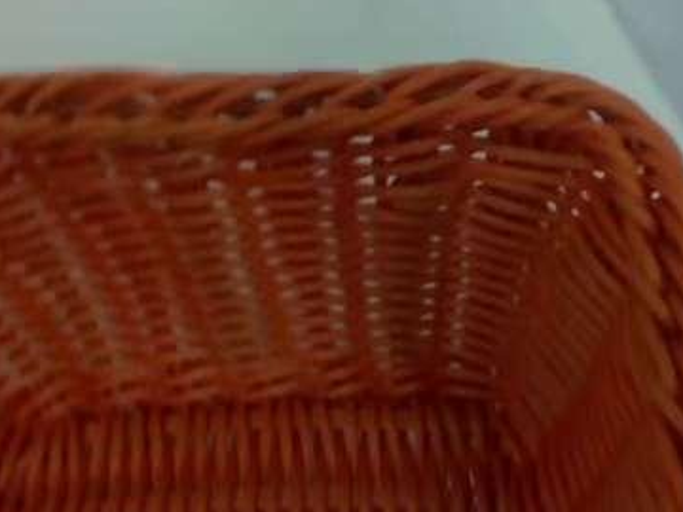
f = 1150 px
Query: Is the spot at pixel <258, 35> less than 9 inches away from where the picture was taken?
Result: No.
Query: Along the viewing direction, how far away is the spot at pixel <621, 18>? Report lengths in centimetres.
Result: 42.9 centimetres.
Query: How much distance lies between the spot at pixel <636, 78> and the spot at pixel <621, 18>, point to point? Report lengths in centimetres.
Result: 2.7 centimetres.
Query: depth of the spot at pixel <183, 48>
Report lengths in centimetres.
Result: 42.0 centimetres.
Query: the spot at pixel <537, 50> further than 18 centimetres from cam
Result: Yes.
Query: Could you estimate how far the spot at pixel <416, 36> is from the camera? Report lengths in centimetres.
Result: 42.6 centimetres.
